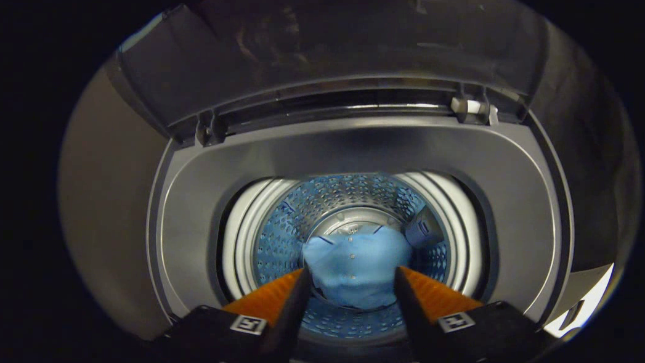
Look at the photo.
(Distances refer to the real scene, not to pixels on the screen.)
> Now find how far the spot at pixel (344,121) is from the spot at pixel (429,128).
41 mm.
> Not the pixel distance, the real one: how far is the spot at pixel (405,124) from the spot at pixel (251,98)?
83 mm.
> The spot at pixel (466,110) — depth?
75 mm.
